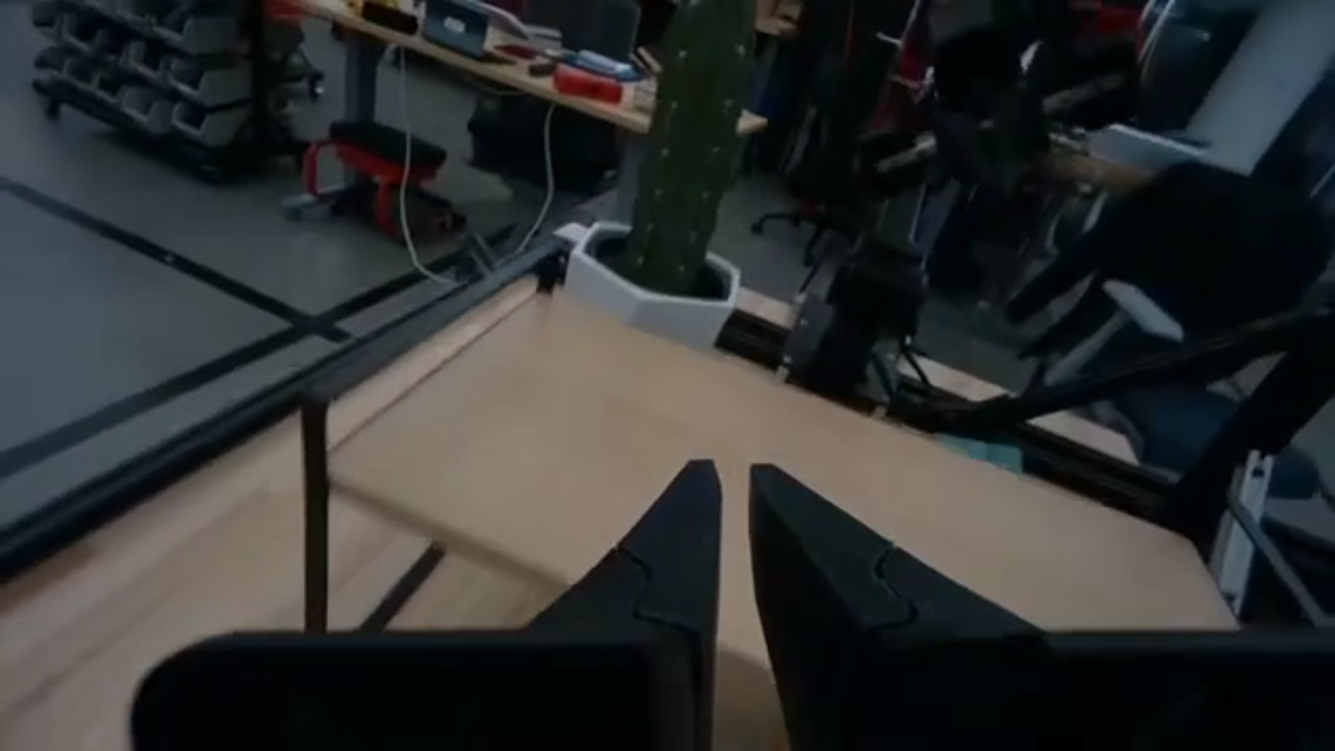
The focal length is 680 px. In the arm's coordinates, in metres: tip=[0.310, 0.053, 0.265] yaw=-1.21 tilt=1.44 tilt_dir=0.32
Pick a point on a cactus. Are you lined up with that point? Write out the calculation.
Cactus: at (693, 147)
Where the gripper would land if it went straight down: below the image
Gap right in the image: about 0.008 m
Gap up in the image: about 0.413 m
Image right, in the arm's axes = (cos(yaw), sin(yaw)) = (cos(-1.21), sin(-1.21)) = (0.353, -0.936)
Image up, in the arm's axes = (-sin(yaw), cos(yaw)) = (0.936, 0.353)
Move = gap right * image right + gap up * image up = 0.008 * (0.353, -0.936) + 0.413 * (0.936, 0.353) = (0.389, 0.138) m
Goal = tip + move = (0.310, 0.053) + (0.389, 0.138) = (0.699, 0.191) m
Length of the move = sqrt(0.389^2 + 0.138^2) = 0.413 m
Lined up (within 0.02 m)? 0.413 >= 0.02, so no
